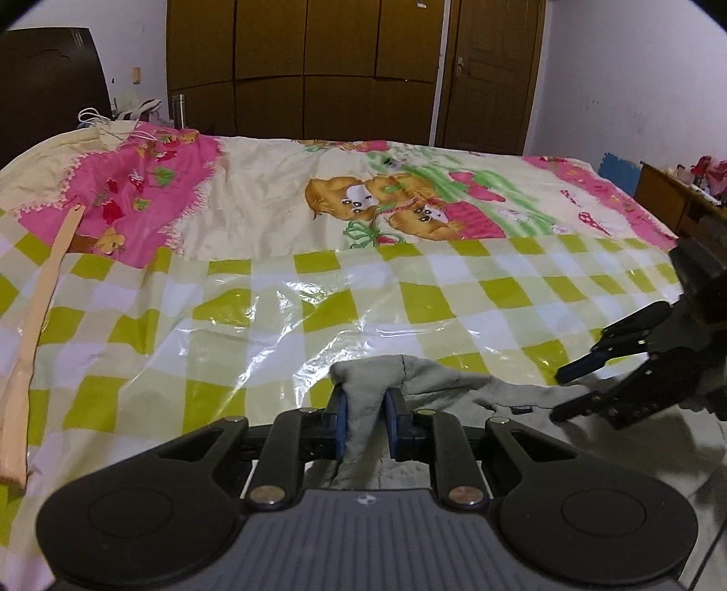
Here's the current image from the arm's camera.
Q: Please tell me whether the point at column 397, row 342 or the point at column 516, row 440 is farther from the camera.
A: point at column 397, row 342
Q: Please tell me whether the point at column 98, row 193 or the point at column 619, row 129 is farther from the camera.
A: point at column 619, row 129
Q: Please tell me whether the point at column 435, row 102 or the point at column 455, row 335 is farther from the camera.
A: point at column 435, row 102
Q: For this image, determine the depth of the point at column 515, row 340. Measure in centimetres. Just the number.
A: 33.4
